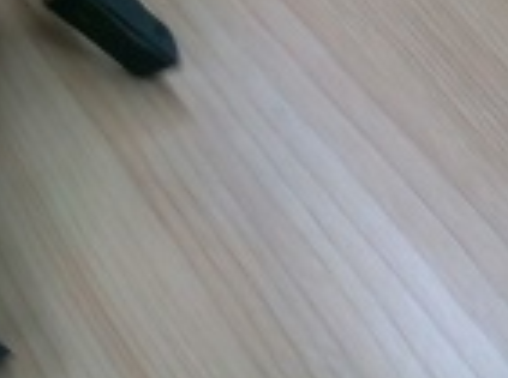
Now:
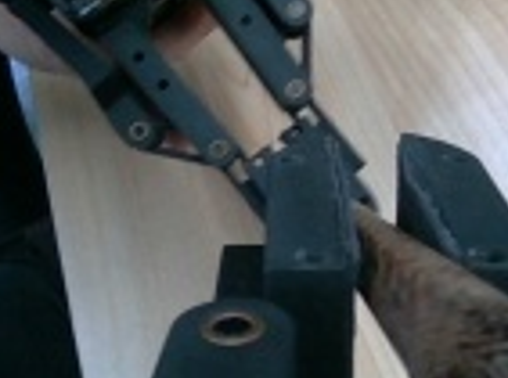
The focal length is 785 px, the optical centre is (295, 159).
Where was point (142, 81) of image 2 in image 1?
moved
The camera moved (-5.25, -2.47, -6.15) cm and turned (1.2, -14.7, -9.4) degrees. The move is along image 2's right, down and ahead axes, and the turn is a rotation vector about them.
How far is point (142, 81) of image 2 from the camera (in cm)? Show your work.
Same point in image 1: it moved, so can't triangulate
Depth by eye ≈ 21.8 cm
